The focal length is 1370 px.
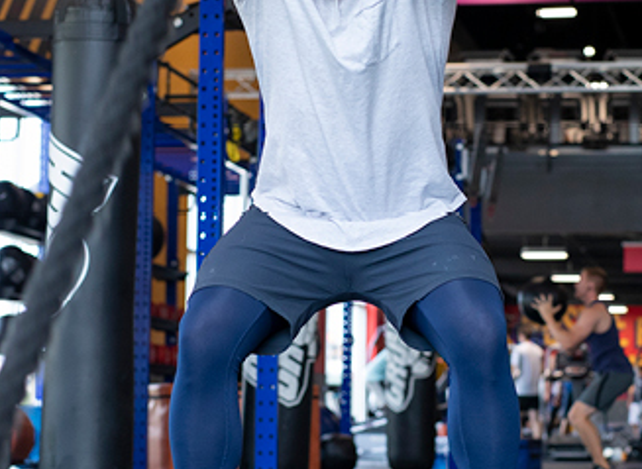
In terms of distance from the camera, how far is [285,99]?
2307mm

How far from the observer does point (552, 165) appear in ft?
49.0

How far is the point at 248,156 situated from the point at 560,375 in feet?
10.4

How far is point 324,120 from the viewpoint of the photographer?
2.26 metres

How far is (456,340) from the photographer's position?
2210 mm

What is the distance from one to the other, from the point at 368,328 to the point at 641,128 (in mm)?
10376

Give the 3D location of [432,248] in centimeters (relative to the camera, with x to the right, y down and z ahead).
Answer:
(18, 2, 225)

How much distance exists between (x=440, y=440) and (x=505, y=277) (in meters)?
11.5

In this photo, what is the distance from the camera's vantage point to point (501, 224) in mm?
14760

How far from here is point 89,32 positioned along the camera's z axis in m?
4.10

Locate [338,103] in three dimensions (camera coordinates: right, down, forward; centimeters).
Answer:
(3, -22, 227)

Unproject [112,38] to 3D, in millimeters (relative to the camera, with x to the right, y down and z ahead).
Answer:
(-616, -583, 4110)

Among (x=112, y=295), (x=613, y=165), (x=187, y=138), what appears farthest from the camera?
(x=613, y=165)

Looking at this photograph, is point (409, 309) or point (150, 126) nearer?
point (409, 309)

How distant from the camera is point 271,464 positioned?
227 inches

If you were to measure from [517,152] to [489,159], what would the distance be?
556mm

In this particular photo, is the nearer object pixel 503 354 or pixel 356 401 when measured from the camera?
pixel 503 354

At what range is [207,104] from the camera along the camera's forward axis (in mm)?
5777

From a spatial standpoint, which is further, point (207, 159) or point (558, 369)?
point (558, 369)

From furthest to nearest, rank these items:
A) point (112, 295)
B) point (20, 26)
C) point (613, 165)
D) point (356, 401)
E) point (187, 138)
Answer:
point (356, 401) > point (613, 165) > point (187, 138) > point (20, 26) > point (112, 295)

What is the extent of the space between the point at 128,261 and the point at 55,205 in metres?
0.30

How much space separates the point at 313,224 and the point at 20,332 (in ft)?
4.68

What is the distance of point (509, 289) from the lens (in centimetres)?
2175
